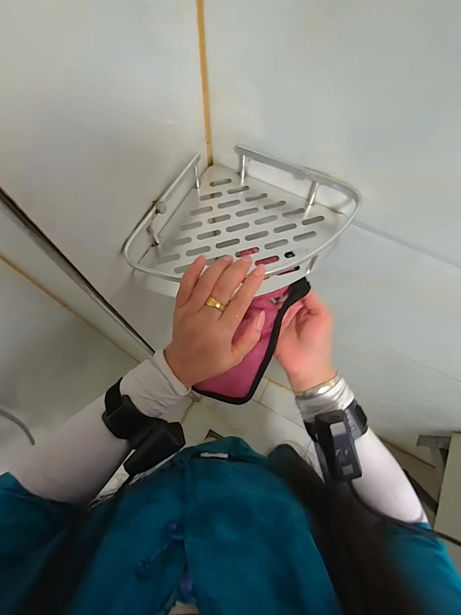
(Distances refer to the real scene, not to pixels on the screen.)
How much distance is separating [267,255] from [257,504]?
0.27m

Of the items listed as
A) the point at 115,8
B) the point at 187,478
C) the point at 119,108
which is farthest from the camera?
the point at 187,478

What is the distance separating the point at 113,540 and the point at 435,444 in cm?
112.8

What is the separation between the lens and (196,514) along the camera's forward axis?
232 millimetres

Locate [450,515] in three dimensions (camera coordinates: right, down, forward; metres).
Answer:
(0.585, 0.552, 0.742)

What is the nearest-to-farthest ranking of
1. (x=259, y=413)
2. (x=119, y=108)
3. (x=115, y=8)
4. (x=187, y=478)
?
(x=115, y=8) < (x=119, y=108) < (x=187, y=478) < (x=259, y=413)

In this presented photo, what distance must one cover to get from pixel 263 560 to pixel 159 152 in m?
0.38

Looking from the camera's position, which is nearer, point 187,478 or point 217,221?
point 187,478

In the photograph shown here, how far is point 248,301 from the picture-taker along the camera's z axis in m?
0.28

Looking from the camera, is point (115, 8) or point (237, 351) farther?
point (237, 351)

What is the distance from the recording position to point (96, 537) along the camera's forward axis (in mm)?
208

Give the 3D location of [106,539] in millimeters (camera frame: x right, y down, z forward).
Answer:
(-92, 172, 206)

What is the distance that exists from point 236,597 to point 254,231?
347 mm

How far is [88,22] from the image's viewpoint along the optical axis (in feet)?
0.61

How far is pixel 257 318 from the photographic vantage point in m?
0.29

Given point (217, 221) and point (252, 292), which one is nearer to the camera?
point (252, 292)

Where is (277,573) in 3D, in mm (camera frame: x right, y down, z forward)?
(32, 180, 189)

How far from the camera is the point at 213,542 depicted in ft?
0.68

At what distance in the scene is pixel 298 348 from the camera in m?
0.34

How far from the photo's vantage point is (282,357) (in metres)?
0.35

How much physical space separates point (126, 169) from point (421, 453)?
128.1 cm

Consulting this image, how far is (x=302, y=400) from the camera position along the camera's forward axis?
1.129ft

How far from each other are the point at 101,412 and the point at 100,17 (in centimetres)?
34.4
